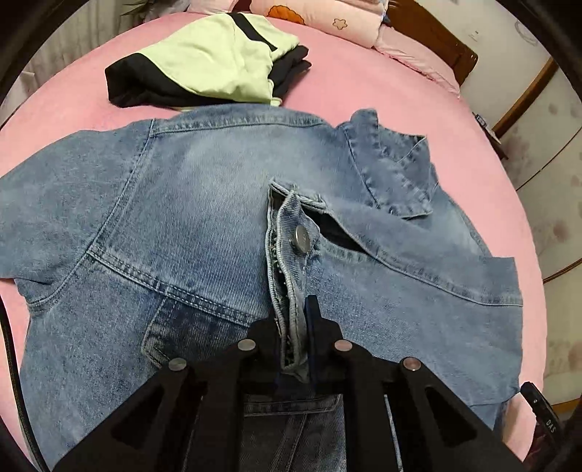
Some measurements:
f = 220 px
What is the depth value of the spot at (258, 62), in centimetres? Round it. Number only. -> 21
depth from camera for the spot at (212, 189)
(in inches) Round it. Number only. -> 5
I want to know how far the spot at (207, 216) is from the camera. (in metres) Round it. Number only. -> 0.13
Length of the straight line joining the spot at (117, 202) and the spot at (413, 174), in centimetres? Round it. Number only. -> 28
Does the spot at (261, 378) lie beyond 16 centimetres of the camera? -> no
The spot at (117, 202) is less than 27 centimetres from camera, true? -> yes
